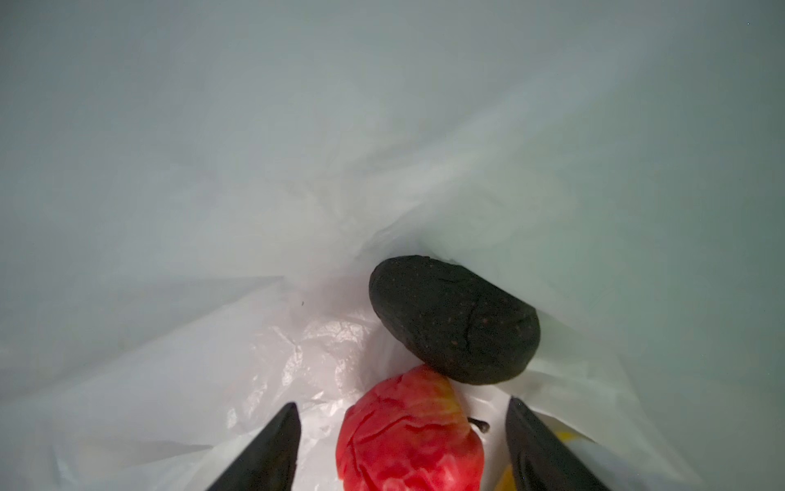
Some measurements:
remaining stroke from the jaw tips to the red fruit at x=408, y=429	17 millimeters
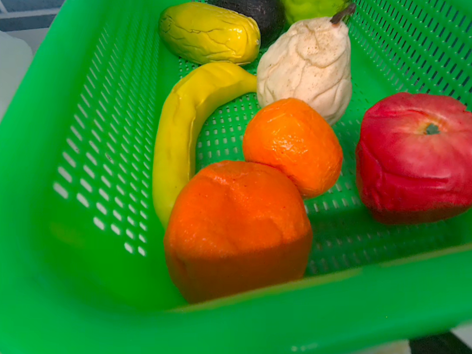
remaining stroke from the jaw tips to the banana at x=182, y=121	127 millimeters
